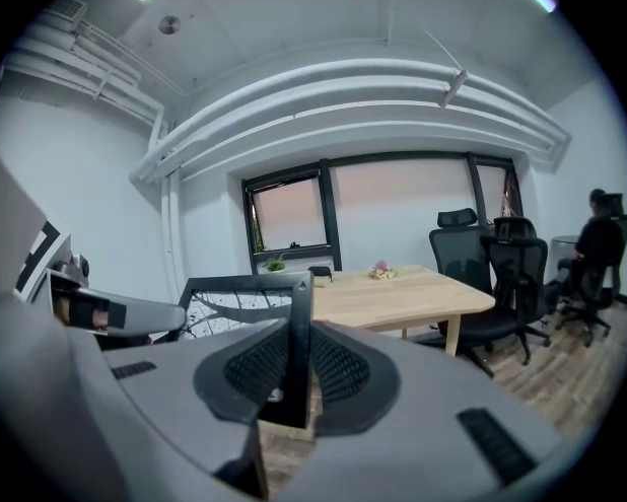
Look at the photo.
How far from pixel (443, 219) is pixel (322, 217)? Report lengths in meters. No need to be exact.
Approx. 1.1 metres
What's the camera depth reading for pixel (192, 274)? Report lengths in meters. No need to be exact.
Approx. 1.4 metres
Distance of pixel (443, 219) from the lens? Report lengths in meters. No need to be exact.
Approx. 1.1 metres
Where along the depth axis is pixel (267, 236), counting from the camera? Report lengths in meters. No need to be exact.
Approx. 1.7 metres
How far does the camera sit from pixel (165, 274)? Report lengths in meters. No need to be exact.
Approx. 1.2 metres
